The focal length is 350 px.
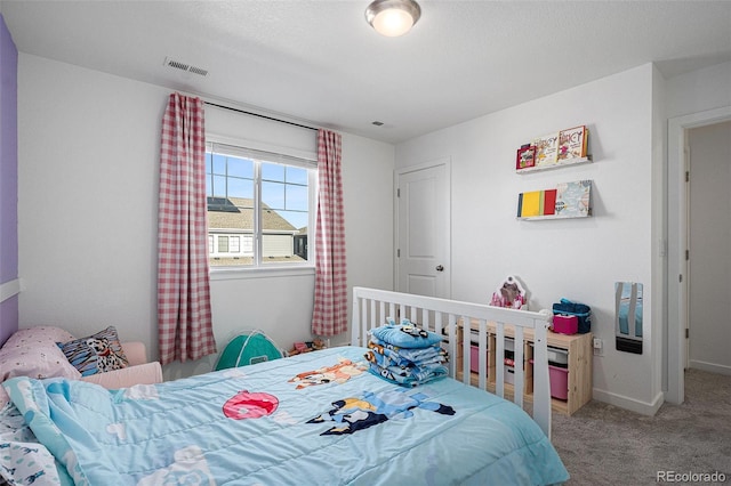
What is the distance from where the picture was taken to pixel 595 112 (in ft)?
9.19

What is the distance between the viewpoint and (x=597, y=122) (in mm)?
2791

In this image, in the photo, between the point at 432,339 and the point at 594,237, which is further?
the point at 594,237

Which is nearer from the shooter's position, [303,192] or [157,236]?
[157,236]

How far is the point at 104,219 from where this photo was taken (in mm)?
2639

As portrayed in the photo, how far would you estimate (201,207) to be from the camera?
2955 millimetres

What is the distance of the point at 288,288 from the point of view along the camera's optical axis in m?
3.58

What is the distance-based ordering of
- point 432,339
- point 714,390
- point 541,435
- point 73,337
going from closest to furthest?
point 541,435
point 432,339
point 73,337
point 714,390

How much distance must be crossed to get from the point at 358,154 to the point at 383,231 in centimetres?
97

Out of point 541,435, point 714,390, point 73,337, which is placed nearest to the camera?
point 541,435

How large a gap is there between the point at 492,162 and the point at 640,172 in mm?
1207

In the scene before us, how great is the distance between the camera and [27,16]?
1.99 metres

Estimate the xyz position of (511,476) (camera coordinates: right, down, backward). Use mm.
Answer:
(515, 825, -1251)

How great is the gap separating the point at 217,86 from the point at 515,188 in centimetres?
274

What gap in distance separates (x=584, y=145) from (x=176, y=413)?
126 inches

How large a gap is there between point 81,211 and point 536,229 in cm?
362

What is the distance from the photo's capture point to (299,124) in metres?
3.65

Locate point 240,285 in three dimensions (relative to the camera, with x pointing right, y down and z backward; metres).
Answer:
(-1.15, 0.39, -3.26)

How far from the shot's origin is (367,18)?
6.52 feet

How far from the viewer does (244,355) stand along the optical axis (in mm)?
2941

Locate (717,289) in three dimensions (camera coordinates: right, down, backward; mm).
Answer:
(3320, 436, -3336)

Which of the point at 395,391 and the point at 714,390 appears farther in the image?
the point at 714,390

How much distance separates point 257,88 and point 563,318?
120 inches
